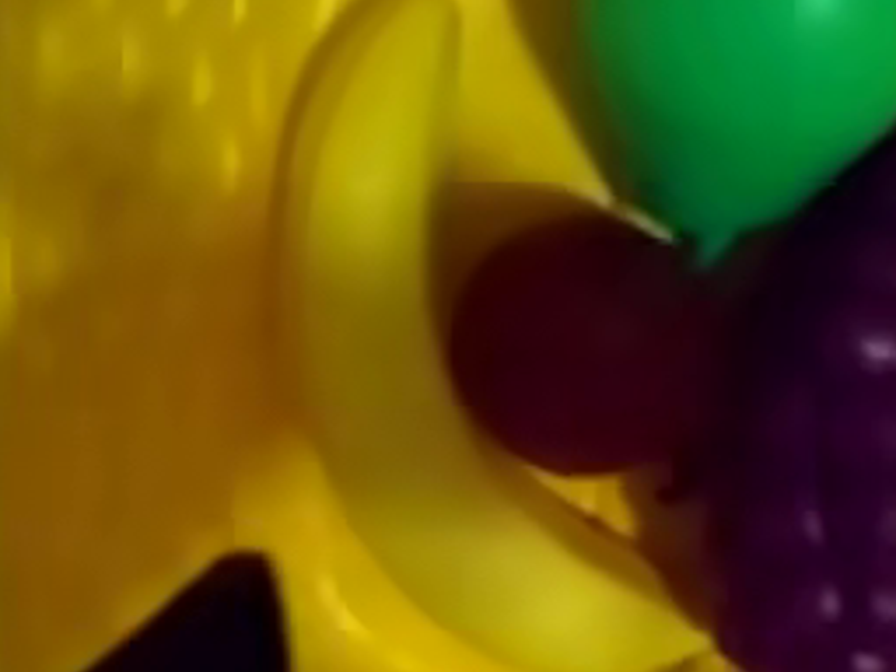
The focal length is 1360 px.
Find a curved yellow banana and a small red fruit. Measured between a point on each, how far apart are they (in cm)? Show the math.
Curved yellow banana: at (351, 351), depth ≈ 25.1 cm
Small red fruit: at (575, 341), depth ≈ 24.2 cm
Difference across the image ≈ 4.3 cm
Depth difference = 25.1 - 24.2 = 0.9 cm
Straight-line distance = √(difference across the image² + depth difference²) = √(4.3² + 0.9²) = 4.4 cm
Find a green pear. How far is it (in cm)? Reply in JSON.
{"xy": [754, 19], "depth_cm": 21.8}
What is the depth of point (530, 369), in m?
0.244
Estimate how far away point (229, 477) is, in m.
0.243
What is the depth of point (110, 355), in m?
0.201
